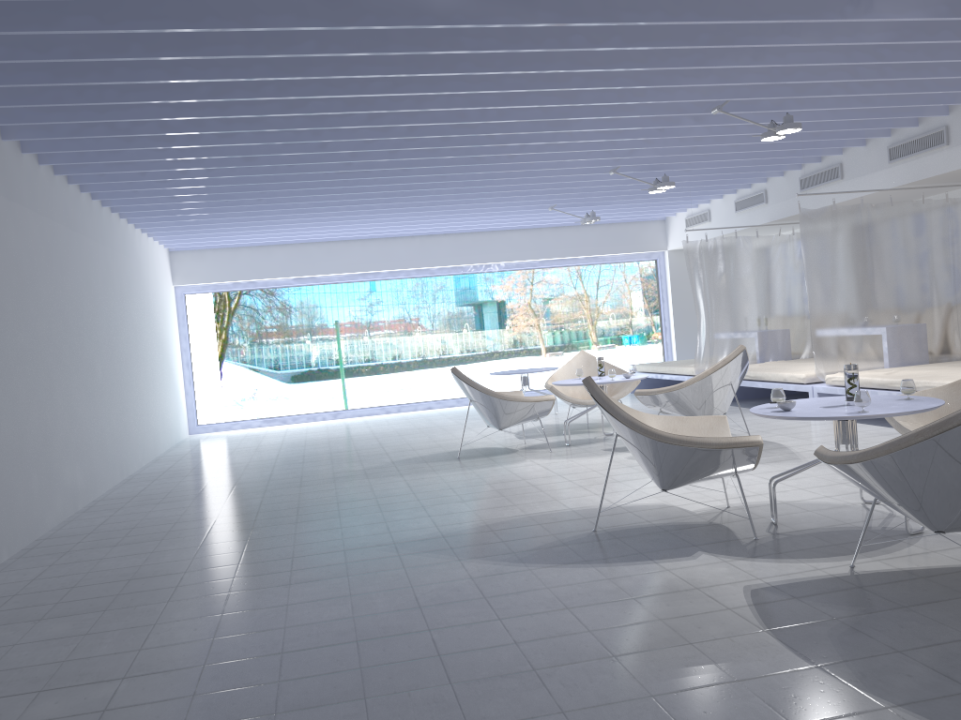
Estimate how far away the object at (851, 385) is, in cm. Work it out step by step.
Edges: (850, 363), (852, 402)
Physical span ≈ 17.8 cm
Span in the image = √((852 - 850)² + (402 - 363)²) = 39 px
Focal length ≈ 830 px
Depth = focal length × physical span / span in the image = 830 × 17.8 / 39 = 378.8 cm
